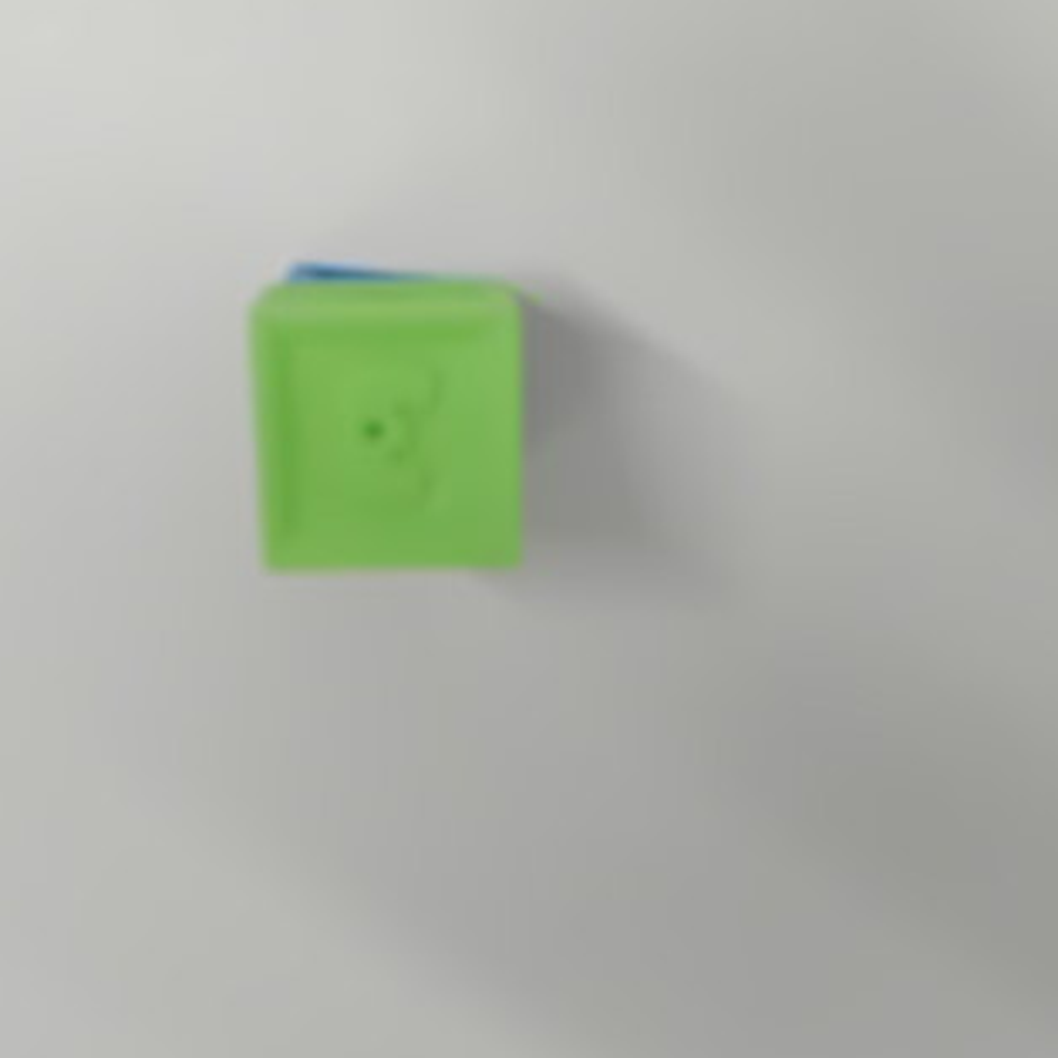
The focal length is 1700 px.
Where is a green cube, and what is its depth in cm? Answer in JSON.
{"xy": [385, 379], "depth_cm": 34.5}
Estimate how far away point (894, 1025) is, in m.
0.498
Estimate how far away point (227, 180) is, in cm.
43.1
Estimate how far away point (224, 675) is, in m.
0.468
